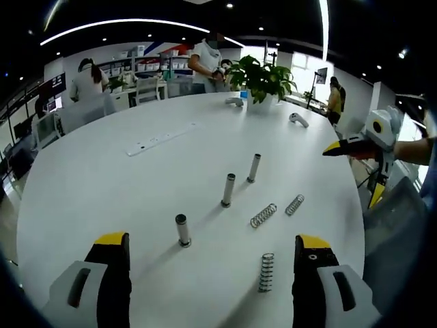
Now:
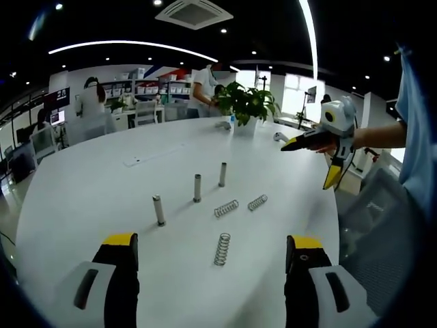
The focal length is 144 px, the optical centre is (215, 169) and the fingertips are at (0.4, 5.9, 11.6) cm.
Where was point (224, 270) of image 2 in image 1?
[269, 297]
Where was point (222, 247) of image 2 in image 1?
[265, 269]
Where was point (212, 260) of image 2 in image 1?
[255, 285]
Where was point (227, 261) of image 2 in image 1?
[272, 286]
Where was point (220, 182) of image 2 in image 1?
[250, 176]
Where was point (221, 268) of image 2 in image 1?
[266, 295]
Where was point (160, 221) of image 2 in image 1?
[184, 241]
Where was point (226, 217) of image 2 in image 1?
[263, 227]
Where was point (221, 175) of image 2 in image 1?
[252, 169]
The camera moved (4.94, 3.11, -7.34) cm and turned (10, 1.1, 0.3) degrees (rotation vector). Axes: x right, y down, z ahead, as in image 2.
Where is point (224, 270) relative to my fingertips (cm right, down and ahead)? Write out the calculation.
Same point in image 1: (269, 297)
Lens distortion: too large to triangulate
Estimated depth ≈ 15.8 cm
Right of the camera ≈ 1.2 cm
Down from the camera ≈ 13.4 cm
Offset = (right, down, depth) - fingertips = (1.2, 13.4, 15.8) - (0.4, 5.9, 11.6) = (0.8, 7.5, 4.2) cm
Would the fingertips close on that exact spot? no
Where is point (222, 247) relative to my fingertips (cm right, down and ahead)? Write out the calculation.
Same point in image 1: (265, 269)
Lens distortion: too large to triangulate
Estimated depth ≈ 19.2 cm
Right of the camera ≈ 1.1 cm
Down from the camera ≈ 11.4 cm
Offset = (right, down, depth) - fingertips = (1.1, 11.4, 19.2) - (0.4, 5.9, 11.6) = (0.7, 5.5, 7.6) cm
Would the fingertips close on that exact spot? no
